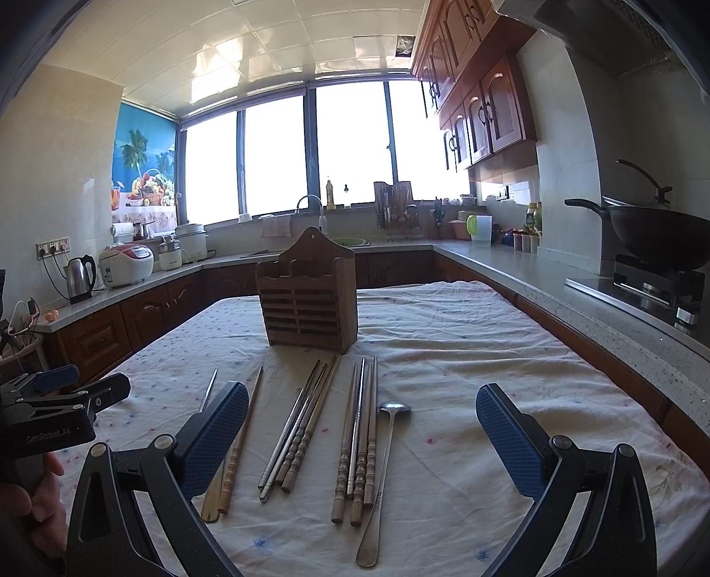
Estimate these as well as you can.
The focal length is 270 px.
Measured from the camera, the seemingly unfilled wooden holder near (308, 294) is 38.8 cm away.
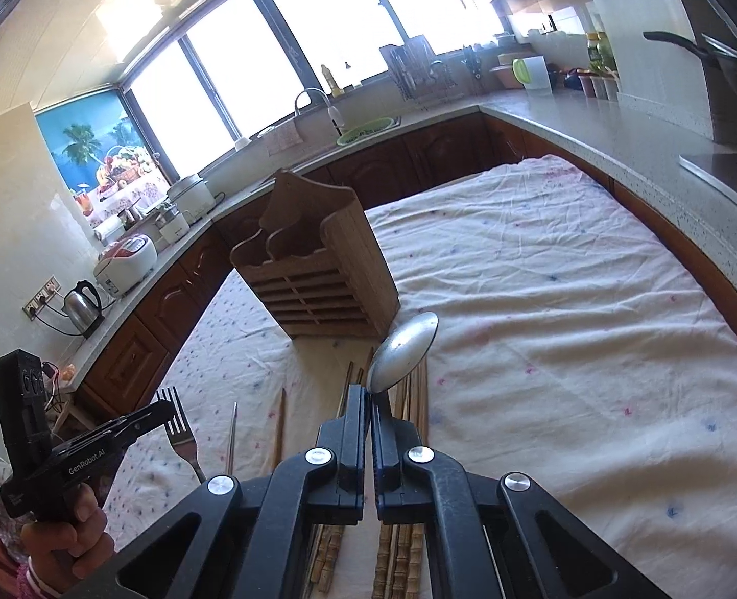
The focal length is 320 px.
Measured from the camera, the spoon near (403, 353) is 11.7 cm away.
